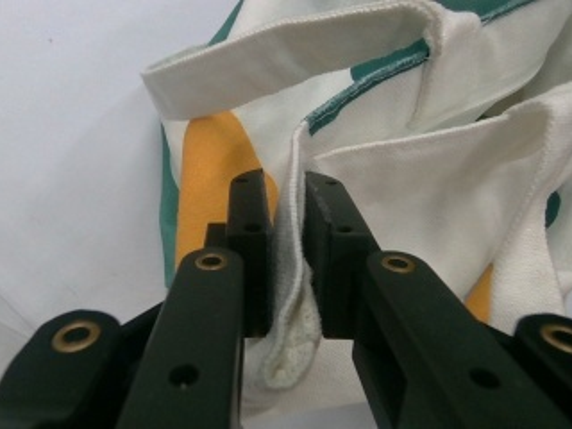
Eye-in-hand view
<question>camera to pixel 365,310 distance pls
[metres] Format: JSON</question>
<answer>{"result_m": 0.079}</answer>
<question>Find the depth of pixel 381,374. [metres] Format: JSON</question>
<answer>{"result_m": 0.073}</answer>
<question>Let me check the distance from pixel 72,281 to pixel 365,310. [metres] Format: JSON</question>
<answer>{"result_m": 0.156}</answer>
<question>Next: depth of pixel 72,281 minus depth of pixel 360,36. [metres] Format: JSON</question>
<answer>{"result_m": 0.055}</answer>
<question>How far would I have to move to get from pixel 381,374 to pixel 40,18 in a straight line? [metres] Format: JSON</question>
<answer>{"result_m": 0.334}</answer>
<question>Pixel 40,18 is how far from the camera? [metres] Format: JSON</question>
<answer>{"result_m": 0.274}</answer>
